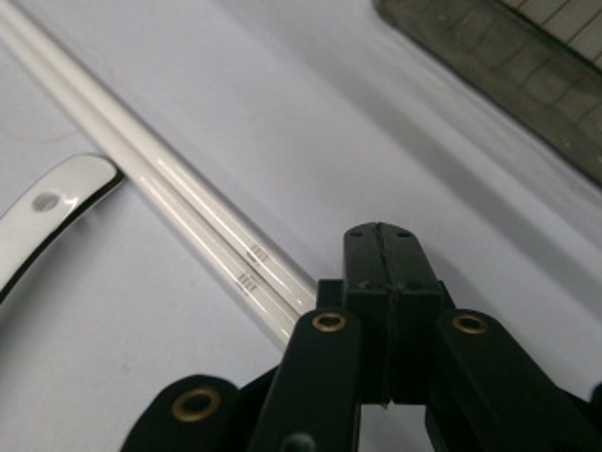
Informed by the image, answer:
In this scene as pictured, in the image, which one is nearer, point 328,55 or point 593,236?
point 593,236

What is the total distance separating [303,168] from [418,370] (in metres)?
0.069

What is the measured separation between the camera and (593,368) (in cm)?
9.6

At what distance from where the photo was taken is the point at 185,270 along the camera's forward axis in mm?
116

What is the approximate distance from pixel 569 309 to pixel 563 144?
0.151 ft

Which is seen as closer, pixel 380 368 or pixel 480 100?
pixel 380 368

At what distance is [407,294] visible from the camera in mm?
71

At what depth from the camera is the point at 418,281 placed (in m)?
0.074

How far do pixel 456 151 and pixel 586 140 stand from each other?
0.111ft

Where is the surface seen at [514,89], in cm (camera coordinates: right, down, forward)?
(6.1, -3.9, 11.2)

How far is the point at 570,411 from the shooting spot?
48 mm

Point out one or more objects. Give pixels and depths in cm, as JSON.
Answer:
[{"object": "chopsticks", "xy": [170, 183], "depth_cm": 12.5}]

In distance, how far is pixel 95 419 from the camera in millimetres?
106

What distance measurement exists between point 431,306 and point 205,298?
64 millimetres

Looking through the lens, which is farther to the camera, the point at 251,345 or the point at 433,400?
the point at 251,345

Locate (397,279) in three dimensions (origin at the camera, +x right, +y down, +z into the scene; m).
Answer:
(0.018, 0.010, 0.075)

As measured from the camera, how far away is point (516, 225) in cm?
11.0

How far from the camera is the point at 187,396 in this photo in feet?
0.187
